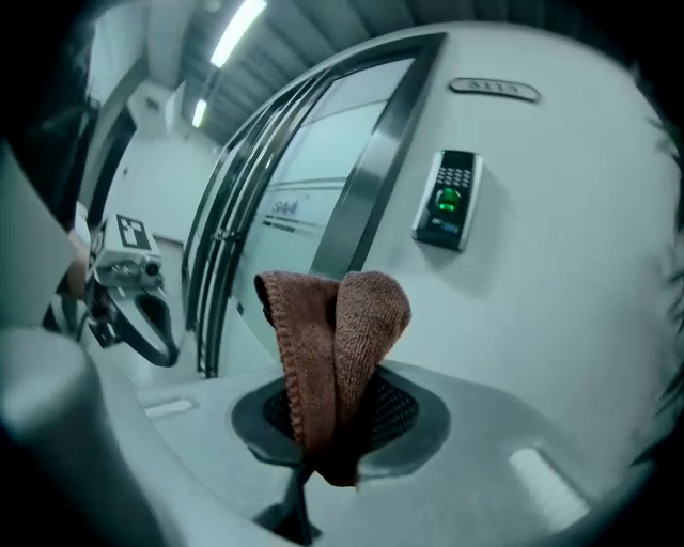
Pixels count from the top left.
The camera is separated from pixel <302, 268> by 50 cm.
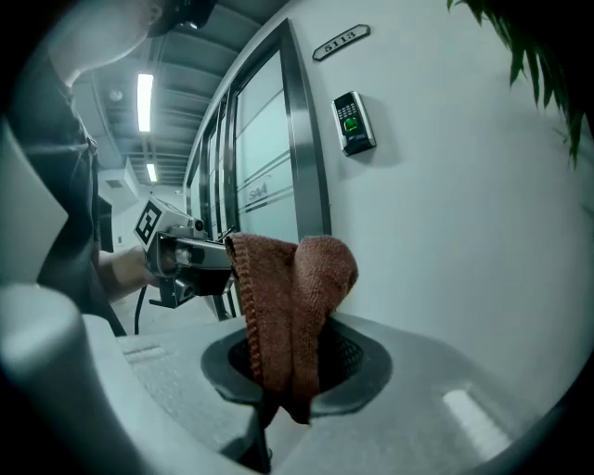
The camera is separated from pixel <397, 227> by 28 cm.
